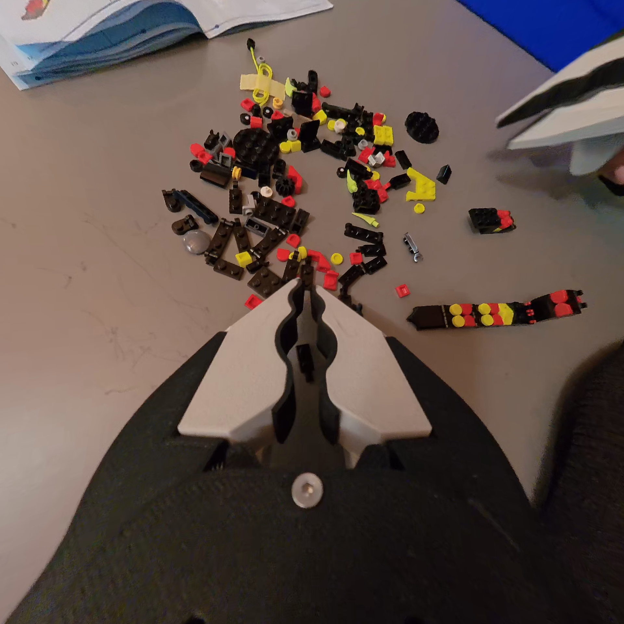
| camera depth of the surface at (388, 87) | 239 millimeters |
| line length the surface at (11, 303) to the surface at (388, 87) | 316 millimeters |
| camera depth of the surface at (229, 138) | 179 millimeters |
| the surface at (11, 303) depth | 131 millimeters |
